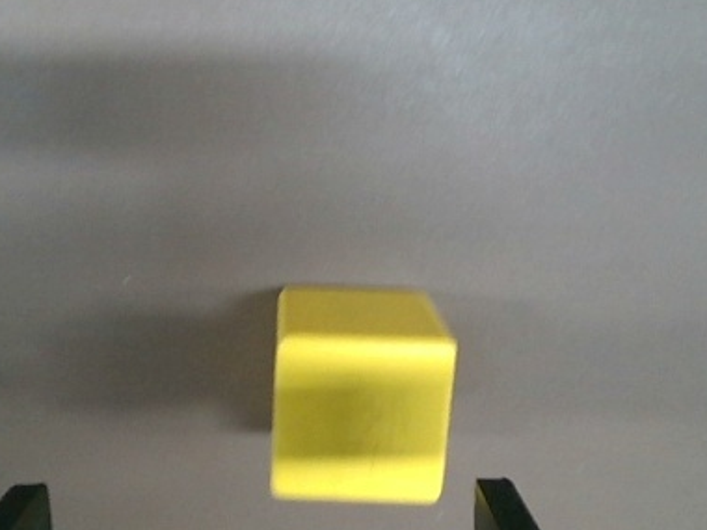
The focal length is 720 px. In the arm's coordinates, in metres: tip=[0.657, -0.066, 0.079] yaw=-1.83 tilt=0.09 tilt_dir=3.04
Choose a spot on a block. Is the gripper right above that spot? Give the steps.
Block: pixel (367, 354)
Going straight down, the gripper lands at: (269, 420)
Offset right in the picture ≈ 0.027 m
Offset up in the picture ≈ 0.019 m
Picture right, in the arm's axes = (cos(yaw), sin(yaw)) = (cos(-1.83), sin(-1.83)) = (-0.256, -0.967)
Picture up, in the arm's axes = (-sin(yaw), cos(yaw)) = (0.967, -0.256)
Move = offset right × picture right + offset up × picture up = 0.027 × (-0.256, -0.967) + 0.019 × (0.967, -0.256) = (0.011, -0.031) m
Goal = tip + move = (0.657, -0.066) + (0.011, -0.031) = (0.668, -0.097) m
Distance to move = √(0.011² + (-0.031)²) = 0.033 m
Lined up (within 0.02 m)? 0.033 ≥ 0.02, so no
